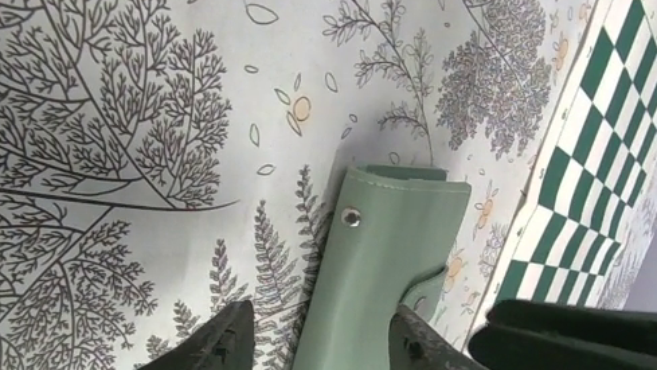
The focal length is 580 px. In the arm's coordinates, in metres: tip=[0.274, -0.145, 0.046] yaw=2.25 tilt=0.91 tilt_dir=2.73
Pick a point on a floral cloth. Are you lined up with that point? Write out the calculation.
Floral cloth: at (75, 94)
Where the gripper would land, going straight down: (223, 265)
Gap right in the image ~ -0.035 m
Gap up in the image ~ 0.057 m
Image right, in the arm's axes = (cos(yaw), sin(yaw)) = (cos(2.25), sin(2.25)) = (-0.628, 0.778)
Image up, in the arm's axes = (-sin(yaw), cos(yaw)) = (-0.778, -0.628)
Move = gap right * image right + gap up * image up = -0.035 * (-0.628, 0.778) + 0.057 * (-0.778, -0.628) = (-0.022, -0.063) m
New position = tip + move = (0.274, -0.145) + (-0.022, -0.063) = (0.252, -0.208) m
Distance to move = sqrt((-0.022)**2 + (-0.063)**2) = 0.067 m
Lined up (within 0.02 m)? 0.067 >= 0.02, so no
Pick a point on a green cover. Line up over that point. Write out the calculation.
Green cover: at (384, 254)
Where the gripper would land, going straight down: (223, 265)
Gap right in the image ~ 0.058 m
Gap up in the image ~ -0.015 m
Image right, in the arm's axes = (cos(yaw), sin(yaw)) = (cos(2.25), sin(2.25)) = (-0.628, 0.778)
Image up, in the arm's axes = (-sin(yaw), cos(yaw)) = (-0.778, -0.628)
Move = gap right * image right + gap up * image up = 0.058 * (-0.628, 0.778) + (-0.015) * (-0.778, -0.628) = (-0.025, 0.055) m
New position = tip + move = (0.274, -0.145) + (-0.025, 0.055) = (0.249, -0.090) m
Distance to move = sqrt((-0.025)**2 + 0.055**2) = 0.060 m
Lined up before the move (within 0.02 m)? 0.060 >= 0.02, so no
